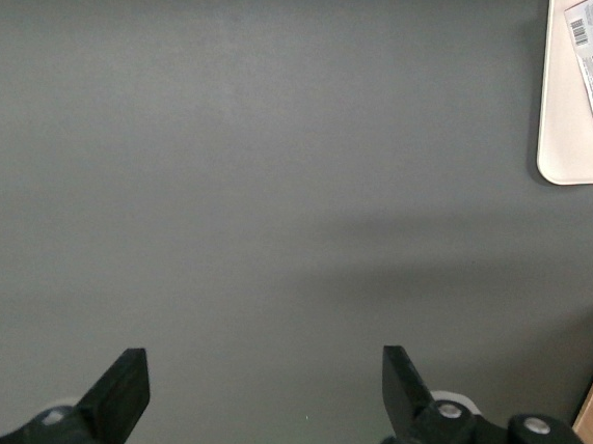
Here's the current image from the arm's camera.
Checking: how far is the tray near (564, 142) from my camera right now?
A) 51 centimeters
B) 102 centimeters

A

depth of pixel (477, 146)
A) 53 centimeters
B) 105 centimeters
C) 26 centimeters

A

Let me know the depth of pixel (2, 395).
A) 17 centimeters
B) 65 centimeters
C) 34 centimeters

B

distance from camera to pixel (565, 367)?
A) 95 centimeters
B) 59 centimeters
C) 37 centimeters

B

